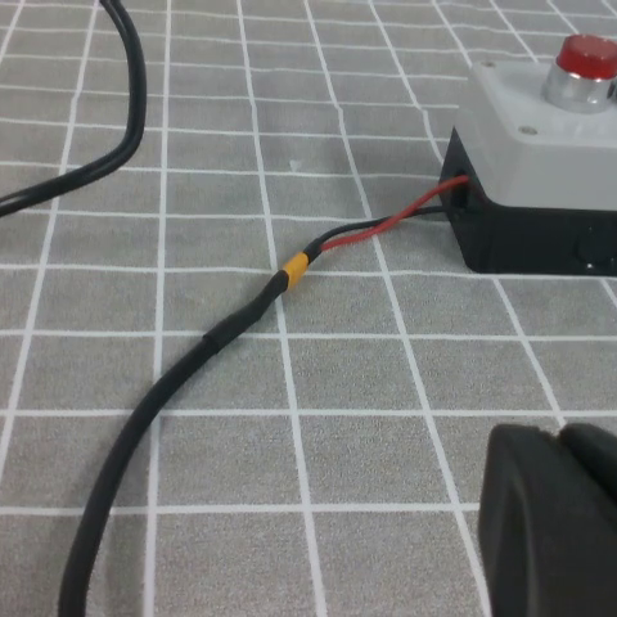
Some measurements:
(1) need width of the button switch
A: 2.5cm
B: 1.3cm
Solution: A: 2.5cm
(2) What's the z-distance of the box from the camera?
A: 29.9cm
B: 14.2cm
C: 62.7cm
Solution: A: 29.9cm
